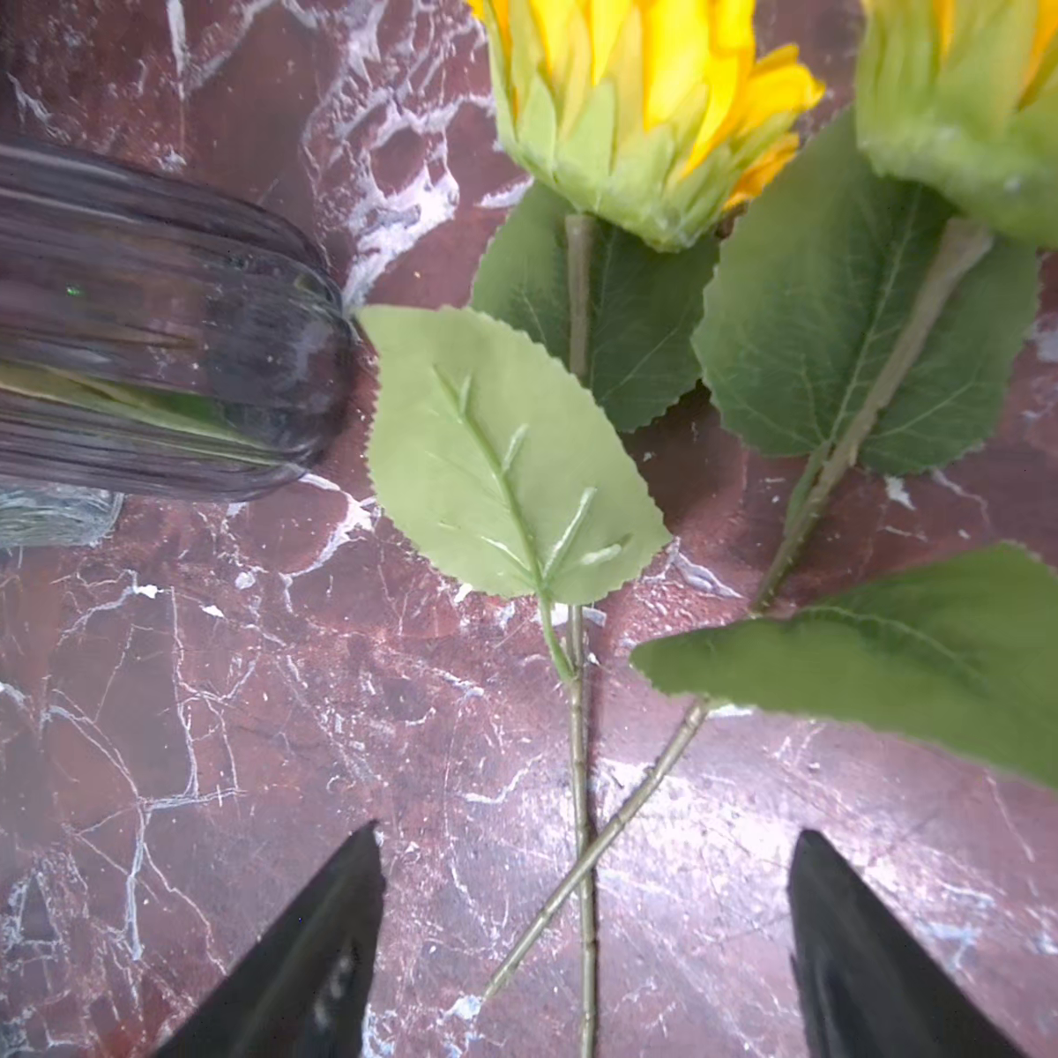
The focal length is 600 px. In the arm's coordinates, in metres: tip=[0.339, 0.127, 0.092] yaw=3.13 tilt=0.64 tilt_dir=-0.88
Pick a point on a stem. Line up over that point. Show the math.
Stem: at (696, 714)
Going straight down, the gripper lands at: (707, 718)
Gap right in the image ≈ -0.004 m
Gap up in the image ≈ 0.000 m
Image right, in the arm's axes = (cos(yaw), sin(yaw)) = (cos(3.13), sin(3.13)) = (-1.000, 0.012)
Image up, in the arm's axes = (-sin(yaw), cos(yaw)) = (-0.012, -1.000)
Move = gap right * image right + gap up * image up = -0.004 * (-1.000, 0.012) + 0.000 * (-0.012, -1.000) = (0.004, 0.000) m
Goal = tip + move = (0.339, 0.127) + (0.004, 0.000) = (0.343, 0.127) m
Distance to move = sqrt(0.004^2 + 0.000^2) = 0.004 m
Lined up before moving (within 0.02 m)? 0.004 < 0.02, so yes
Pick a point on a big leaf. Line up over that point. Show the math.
Big leaf: at (832, 244)
Going straight down, the gripper lands at: (707, 718)
Gap right in the image ≈ 0.034 m
Gap up in the image ≈ 0.108 m
Image right, in the arm's axes = (cos(yaw), sin(yaw)) = (cos(3.13), sin(3.13)) = (-1.000, 0.012)
Image up, in the arm's axes = (-sin(yaw), cos(yaw)) = (-0.012, -1.000)
Move = gap right * image right + gap up * image up = 0.034 * (-1.000, 0.012) + 0.108 * (-0.012, -1.000) = (-0.035, -0.108) m
Goal = tip + move = (0.339, 0.127) + (-0.035, -0.108) = (0.304, 0.019) m
Distance to move = sqrt((-0.035)^2 + (-0.108)^2) = 0.114 m
Lined up before moving (within 0.02 m)? 0.114 >= 0.02, so no
